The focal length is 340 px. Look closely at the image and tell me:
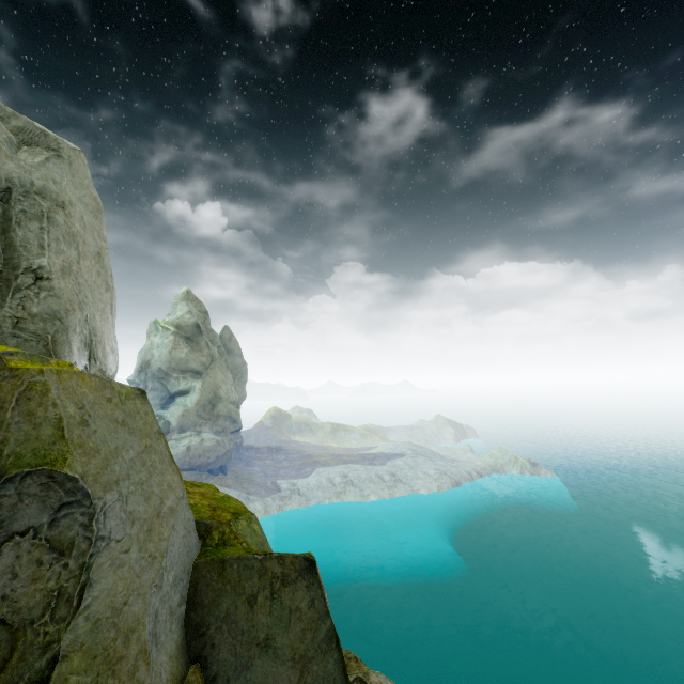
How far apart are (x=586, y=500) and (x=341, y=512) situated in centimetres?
6062

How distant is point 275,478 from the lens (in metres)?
49.1

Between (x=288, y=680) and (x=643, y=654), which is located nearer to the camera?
(x=288, y=680)

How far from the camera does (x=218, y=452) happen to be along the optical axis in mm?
45906

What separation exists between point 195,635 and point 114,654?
2344 millimetres

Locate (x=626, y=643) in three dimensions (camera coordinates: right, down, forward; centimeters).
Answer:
(2733, 2897, 3281)

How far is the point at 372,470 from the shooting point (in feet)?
174

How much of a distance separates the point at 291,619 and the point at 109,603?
4643mm

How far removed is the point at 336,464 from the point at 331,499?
7.62m

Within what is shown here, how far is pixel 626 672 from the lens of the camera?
97.2 ft

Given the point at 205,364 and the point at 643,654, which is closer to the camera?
the point at 643,654

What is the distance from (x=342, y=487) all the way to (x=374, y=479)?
17.6ft

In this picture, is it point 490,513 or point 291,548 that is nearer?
point 291,548

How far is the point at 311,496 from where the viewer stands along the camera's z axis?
153 ft

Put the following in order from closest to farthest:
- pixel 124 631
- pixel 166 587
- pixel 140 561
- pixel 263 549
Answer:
pixel 124 631, pixel 140 561, pixel 166 587, pixel 263 549

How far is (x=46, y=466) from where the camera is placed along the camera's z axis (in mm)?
5797

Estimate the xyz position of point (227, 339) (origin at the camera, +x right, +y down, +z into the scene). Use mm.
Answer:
(-23306, -542, 69375)

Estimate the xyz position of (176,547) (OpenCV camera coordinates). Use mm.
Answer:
(-3770, 4697, 7809)

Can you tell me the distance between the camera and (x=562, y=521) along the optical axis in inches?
2018

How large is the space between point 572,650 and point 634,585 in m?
16.0

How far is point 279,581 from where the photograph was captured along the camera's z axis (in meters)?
9.05

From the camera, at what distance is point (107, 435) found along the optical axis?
282 inches

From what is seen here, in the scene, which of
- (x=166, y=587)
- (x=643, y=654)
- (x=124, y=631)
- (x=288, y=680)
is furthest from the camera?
(x=643, y=654)
